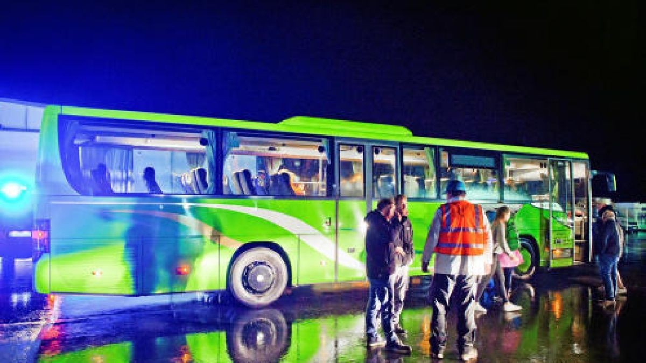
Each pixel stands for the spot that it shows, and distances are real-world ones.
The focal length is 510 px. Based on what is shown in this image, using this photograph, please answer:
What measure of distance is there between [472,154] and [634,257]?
37.6 ft

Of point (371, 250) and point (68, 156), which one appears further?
point (68, 156)

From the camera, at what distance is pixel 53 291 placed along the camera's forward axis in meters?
7.73

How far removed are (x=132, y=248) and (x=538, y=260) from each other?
9.76 meters

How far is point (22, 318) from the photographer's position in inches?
327

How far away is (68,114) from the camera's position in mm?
7945

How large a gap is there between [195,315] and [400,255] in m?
4.08

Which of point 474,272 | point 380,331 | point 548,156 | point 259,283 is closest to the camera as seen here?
point 474,272

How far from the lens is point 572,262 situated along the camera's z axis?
13477 mm

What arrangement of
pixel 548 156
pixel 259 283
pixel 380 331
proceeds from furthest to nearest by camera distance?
1. pixel 548 156
2. pixel 259 283
3. pixel 380 331

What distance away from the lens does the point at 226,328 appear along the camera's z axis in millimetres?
7688

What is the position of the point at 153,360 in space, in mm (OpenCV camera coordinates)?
(-2014, 2119, 6016)

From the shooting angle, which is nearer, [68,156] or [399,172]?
[68,156]

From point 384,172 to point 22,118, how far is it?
58.5 feet

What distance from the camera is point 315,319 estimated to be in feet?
27.3

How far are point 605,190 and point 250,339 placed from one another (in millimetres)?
12272

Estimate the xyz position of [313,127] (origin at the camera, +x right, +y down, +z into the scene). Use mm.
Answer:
(-188, -1084, 10117)

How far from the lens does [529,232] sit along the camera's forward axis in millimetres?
12727

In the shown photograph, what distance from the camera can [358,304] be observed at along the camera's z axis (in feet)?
31.9

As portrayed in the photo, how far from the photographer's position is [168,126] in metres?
8.65

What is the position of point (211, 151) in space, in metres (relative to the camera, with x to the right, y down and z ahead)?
(-1.97, -0.53, 8.99)

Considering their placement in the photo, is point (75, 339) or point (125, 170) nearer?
point (75, 339)

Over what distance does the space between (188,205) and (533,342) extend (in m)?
5.78
